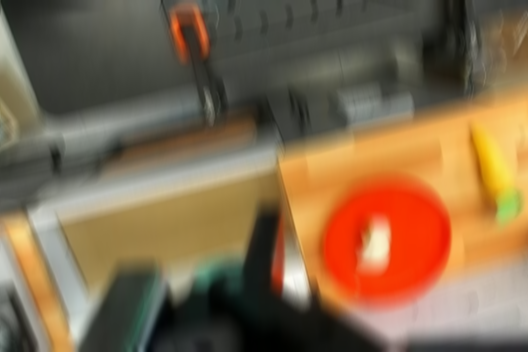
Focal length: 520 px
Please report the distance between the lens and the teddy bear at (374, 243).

about 28.5 inches

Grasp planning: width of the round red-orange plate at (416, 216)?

about 7.1 inches

